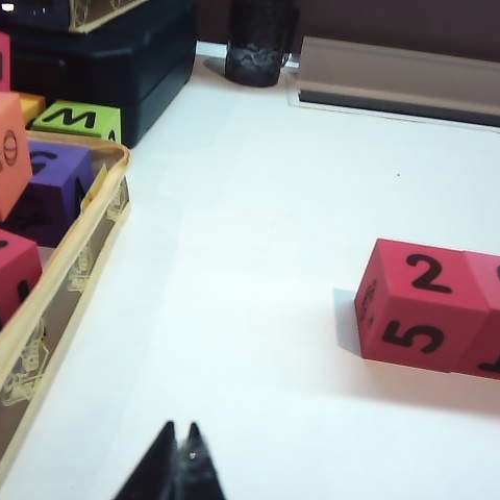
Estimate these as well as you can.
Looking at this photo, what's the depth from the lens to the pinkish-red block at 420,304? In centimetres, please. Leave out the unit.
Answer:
24.2
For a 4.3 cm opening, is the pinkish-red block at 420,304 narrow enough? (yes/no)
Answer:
no
